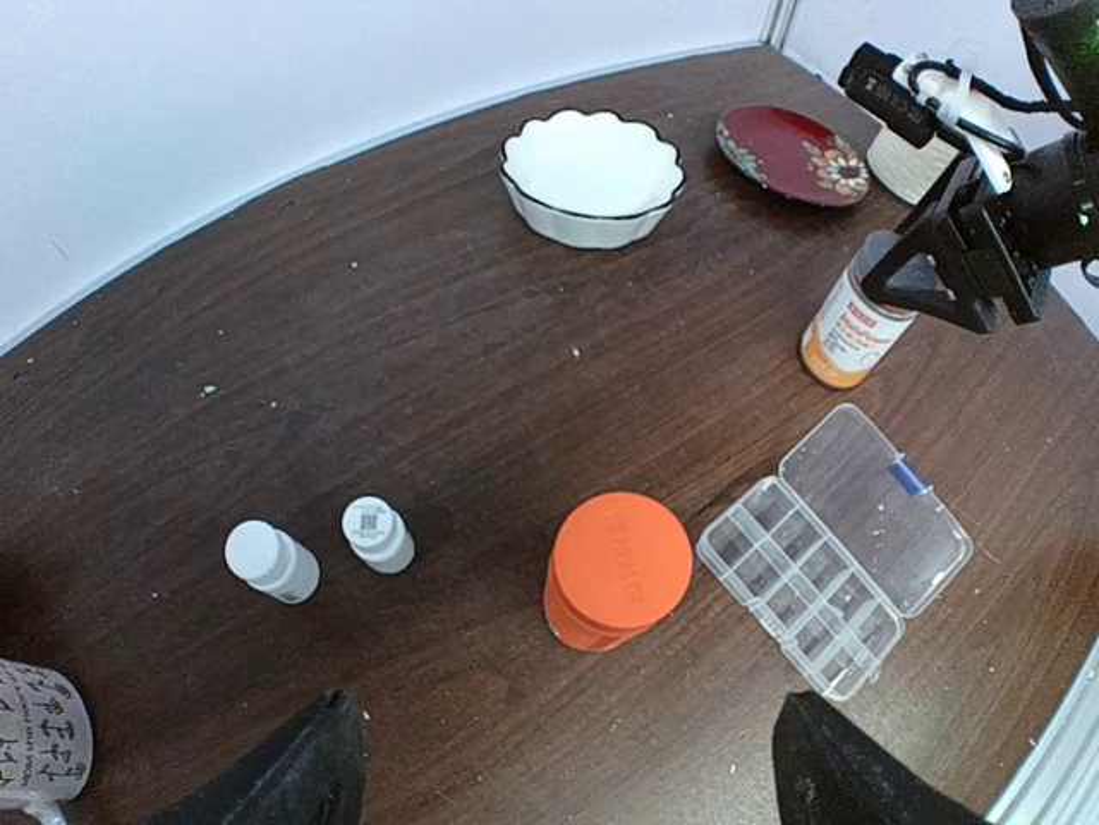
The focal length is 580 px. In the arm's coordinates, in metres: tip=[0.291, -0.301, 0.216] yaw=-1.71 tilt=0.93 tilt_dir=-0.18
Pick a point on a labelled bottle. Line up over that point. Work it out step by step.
Labelled bottle: at (852, 330)
Where the gripper would land: (546, 725)
Gap right in the image ~ 0.181 m
Gap up in the image ~ 0.214 m
Image right, in the arm's axes = (cos(yaw), sin(yaw)) = (cos(-1.71), sin(-1.71)) = (-0.139, -0.990)
Image up, in the arm's axes = (-sin(yaw), cos(yaw)) = (0.990, -0.139)
Move = gap right * image right + gap up * image up = 0.181 * (-0.139, -0.990) + 0.214 * (0.990, -0.139) = (0.187, -0.209) m
Goal = tip + move = (0.291, -0.301) + (0.187, -0.209) = (0.478, -0.510) m
Length of the move = sqrt(0.187**2 + (-0.209)**2) = 0.280 m
Already lined up (within 0.02 m)? 0.280 >= 0.02, so no
